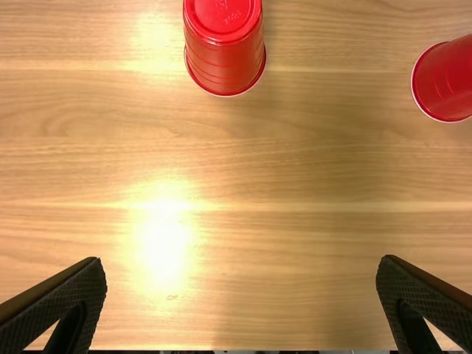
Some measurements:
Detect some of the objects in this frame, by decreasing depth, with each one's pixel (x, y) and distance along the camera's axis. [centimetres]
- red plastic cup: [442, 76], 30.3 cm
- red plastic cup: [225, 55], 24.5 cm

